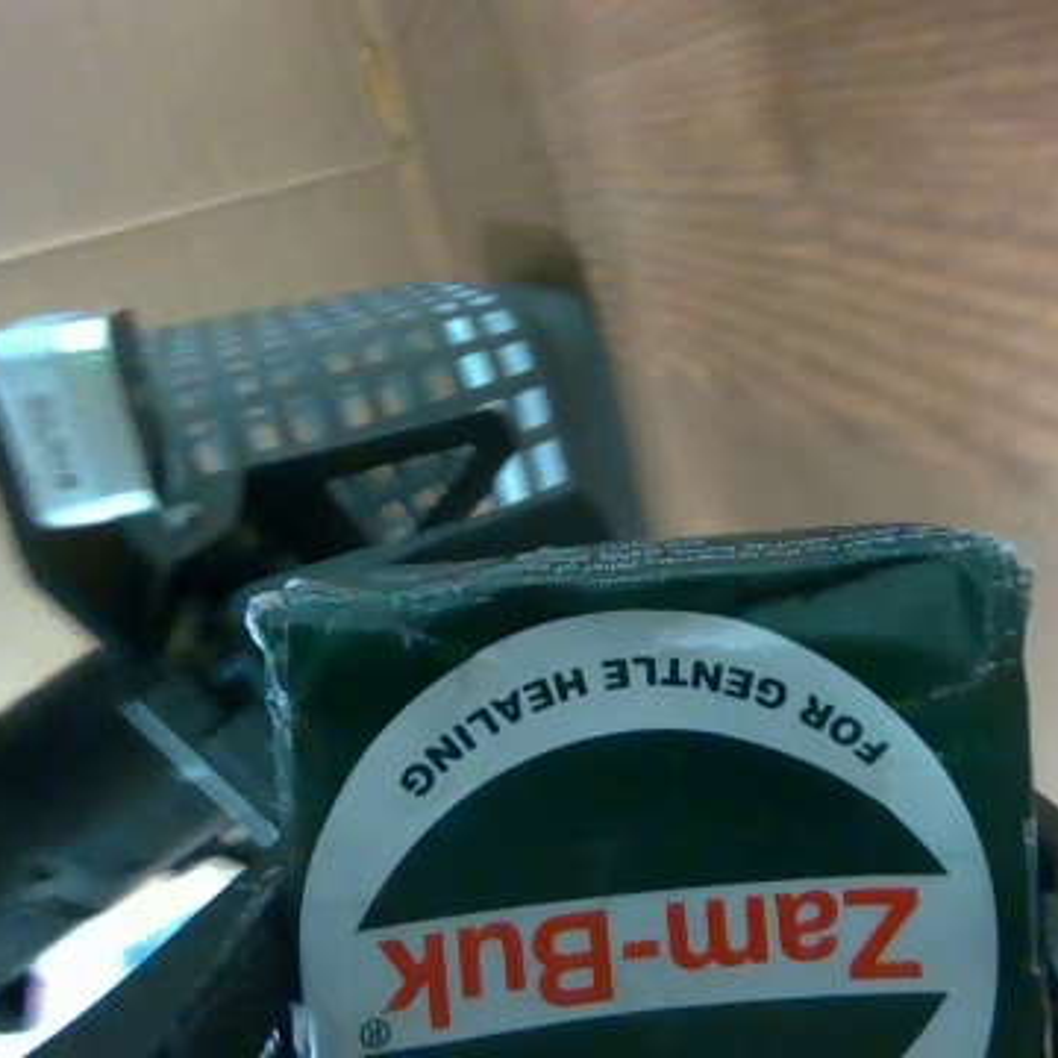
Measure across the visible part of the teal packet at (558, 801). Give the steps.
Physical size ≈ 5.6 cm
Opposite edges: (282, 809), (1029, 788)
Apparent size = √((1029 − 282)² + (809 − 788)²) = 747 px
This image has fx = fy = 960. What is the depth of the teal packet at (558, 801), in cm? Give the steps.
Distance from the camera = focal length × physical size ÷ apparent size = 960 × 5.6 ÷ 747 = 7.2 cm
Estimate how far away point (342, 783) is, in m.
0.070
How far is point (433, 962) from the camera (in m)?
0.069
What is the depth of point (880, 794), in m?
0.070
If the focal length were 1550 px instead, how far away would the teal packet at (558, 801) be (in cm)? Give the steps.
Distance from the camera = focal length × physical size ÷ apparent size = 1550 × 5.6 ÷ 747 = 11.6 cm
